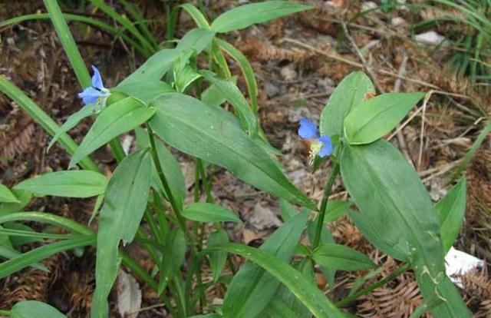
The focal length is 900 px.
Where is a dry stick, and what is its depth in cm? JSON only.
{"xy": [361, 65], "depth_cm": 79.7}
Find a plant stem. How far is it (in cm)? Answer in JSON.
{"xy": [324, 205], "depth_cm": 48.3}
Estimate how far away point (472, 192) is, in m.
0.662
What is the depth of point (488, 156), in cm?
68.1
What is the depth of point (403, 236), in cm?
42.9
